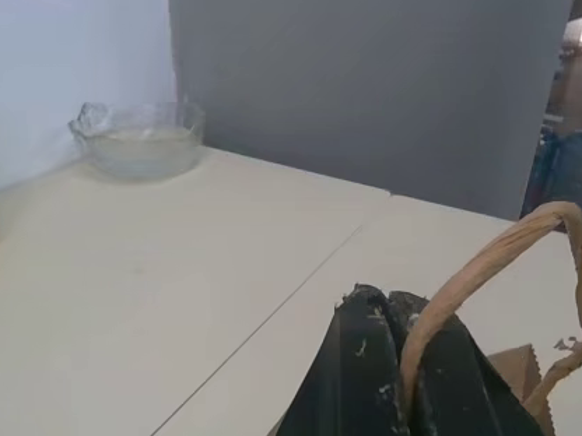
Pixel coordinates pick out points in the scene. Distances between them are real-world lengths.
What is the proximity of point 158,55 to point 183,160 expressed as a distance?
19.4 centimetres

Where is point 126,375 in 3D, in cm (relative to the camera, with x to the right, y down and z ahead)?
(-11.3, 10.9, 38.4)

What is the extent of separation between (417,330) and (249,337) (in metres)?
0.359

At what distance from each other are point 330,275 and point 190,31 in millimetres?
476

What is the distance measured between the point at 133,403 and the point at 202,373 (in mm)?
48

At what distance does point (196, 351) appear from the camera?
403mm

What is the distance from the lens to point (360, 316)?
76 millimetres

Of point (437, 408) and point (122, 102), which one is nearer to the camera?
point (437, 408)

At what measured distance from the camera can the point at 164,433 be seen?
1.104 ft

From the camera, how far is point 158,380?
37.7 centimetres

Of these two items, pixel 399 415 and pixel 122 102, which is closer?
pixel 399 415

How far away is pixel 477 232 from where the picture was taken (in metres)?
0.562

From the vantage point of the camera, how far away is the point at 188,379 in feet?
1.240

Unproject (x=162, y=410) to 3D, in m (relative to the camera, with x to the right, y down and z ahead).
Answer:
(-0.082, 0.124, 0.354)

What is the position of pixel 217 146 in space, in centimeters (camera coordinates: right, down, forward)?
(-10.9, -10.7, 86.1)

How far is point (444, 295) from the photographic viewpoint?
73mm

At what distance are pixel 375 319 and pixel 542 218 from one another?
0.028 metres

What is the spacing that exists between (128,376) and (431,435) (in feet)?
1.179

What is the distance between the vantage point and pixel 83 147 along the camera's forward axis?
26.26 inches

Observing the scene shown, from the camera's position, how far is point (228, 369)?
38.6 centimetres
